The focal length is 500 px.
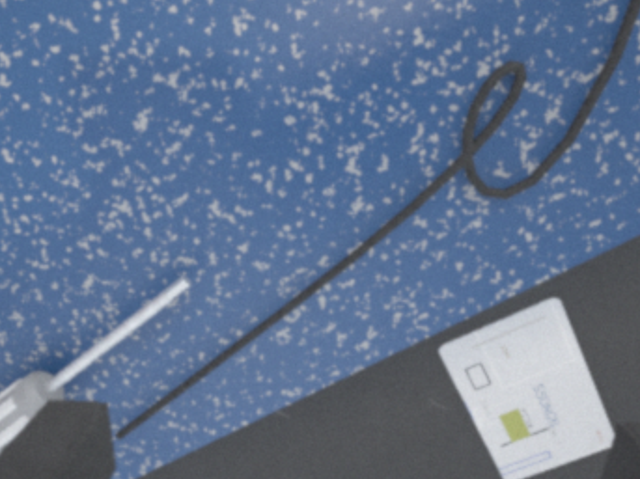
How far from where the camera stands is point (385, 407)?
0.757 ft

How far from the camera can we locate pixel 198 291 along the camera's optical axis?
0.690 feet

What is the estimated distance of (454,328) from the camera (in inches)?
8.61

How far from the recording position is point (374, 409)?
23.1cm

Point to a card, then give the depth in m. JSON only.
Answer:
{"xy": [528, 390], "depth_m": 0.228}

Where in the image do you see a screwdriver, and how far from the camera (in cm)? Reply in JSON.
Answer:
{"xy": [23, 403], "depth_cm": 20.2}

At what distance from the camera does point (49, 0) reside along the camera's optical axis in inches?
6.92

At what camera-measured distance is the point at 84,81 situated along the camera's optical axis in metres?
0.184

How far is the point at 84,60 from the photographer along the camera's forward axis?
18.2cm

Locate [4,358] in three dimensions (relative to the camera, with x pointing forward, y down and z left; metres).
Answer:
(0.219, 0.055, 0.146)

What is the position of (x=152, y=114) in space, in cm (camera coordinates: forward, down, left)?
(18.8, -4.7, 6.4)

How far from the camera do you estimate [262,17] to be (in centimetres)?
17.9
